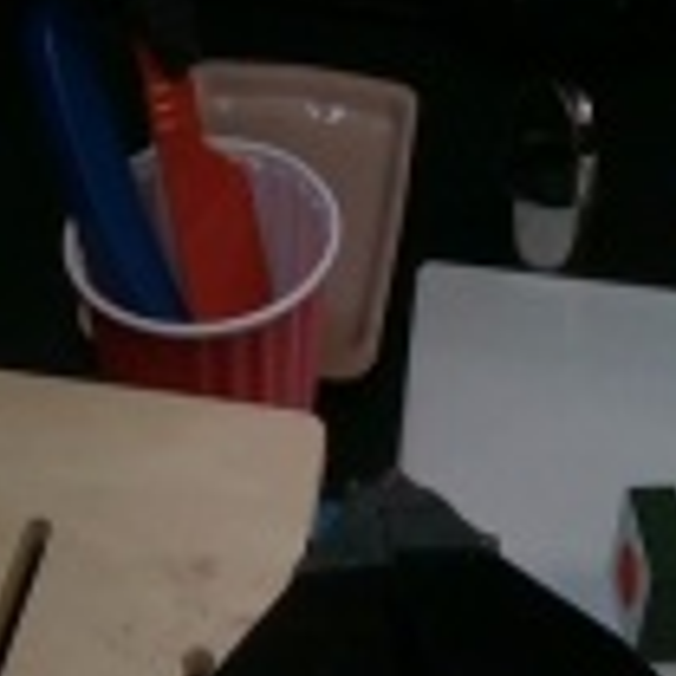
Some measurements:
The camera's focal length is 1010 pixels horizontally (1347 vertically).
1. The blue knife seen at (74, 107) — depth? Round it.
35 centimeters from the camera.
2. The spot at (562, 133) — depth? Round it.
51 centimeters from the camera.
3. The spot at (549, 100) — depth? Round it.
51 centimeters from the camera.
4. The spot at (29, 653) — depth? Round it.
24 centimeters from the camera.
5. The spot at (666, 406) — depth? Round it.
47 centimeters from the camera.
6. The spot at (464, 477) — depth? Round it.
44 centimeters from the camera.
